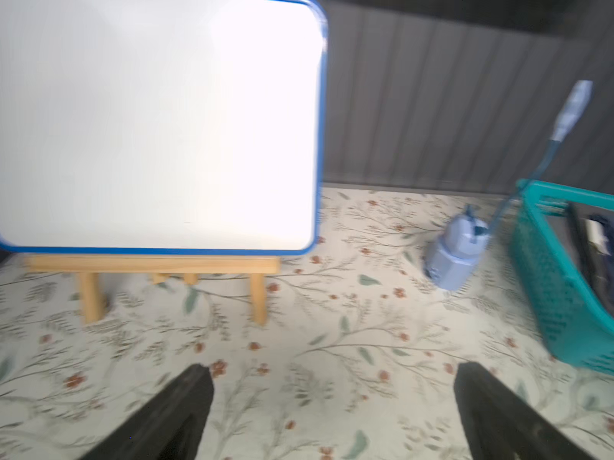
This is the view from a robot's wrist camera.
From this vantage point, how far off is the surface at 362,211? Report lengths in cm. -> approx. 47.3 cm
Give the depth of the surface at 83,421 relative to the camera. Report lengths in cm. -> approx. 24.7 cm
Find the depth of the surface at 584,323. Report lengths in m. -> approx. 0.236 m
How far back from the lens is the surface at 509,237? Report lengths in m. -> approx. 0.438 m
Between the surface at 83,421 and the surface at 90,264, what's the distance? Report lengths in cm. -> approx. 12.9 cm
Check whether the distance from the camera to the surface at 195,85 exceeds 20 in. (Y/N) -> N
